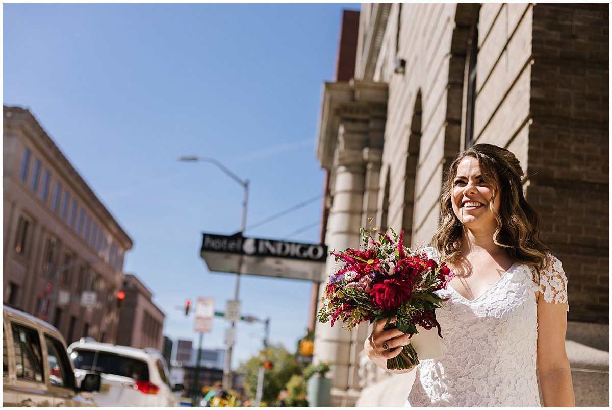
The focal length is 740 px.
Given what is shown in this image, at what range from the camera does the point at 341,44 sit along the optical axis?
256ft

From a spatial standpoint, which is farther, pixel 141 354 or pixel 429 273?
pixel 141 354

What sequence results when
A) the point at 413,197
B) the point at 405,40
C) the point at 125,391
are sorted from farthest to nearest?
the point at 405,40 > the point at 413,197 > the point at 125,391

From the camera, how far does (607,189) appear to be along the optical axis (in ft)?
25.1

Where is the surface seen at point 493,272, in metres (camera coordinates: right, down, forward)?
(0.94, 0.34, 3.71)

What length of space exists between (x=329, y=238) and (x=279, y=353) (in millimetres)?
52602

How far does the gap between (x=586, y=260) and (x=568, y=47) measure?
2325 mm

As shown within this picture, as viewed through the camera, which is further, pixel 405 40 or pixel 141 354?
pixel 405 40

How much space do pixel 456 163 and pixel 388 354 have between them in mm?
1177

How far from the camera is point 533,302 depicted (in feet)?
11.7

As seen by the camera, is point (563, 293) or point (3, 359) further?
point (3, 359)

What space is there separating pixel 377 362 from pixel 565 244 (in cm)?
459

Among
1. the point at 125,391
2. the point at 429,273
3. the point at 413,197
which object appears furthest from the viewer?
the point at 413,197

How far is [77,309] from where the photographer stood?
3004 inches

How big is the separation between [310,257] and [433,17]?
8969 mm

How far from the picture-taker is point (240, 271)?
25656 millimetres

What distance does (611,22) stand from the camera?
23.0 feet

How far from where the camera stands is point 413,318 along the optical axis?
10.9 feet

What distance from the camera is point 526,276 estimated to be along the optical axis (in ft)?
11.9

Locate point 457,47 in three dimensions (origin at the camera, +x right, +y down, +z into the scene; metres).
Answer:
(2.49, -2.58, 12.15)

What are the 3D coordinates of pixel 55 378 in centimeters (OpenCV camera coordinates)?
(-265, 184, 786)

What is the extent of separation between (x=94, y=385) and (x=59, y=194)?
205 ft

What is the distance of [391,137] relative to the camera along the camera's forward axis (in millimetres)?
20375
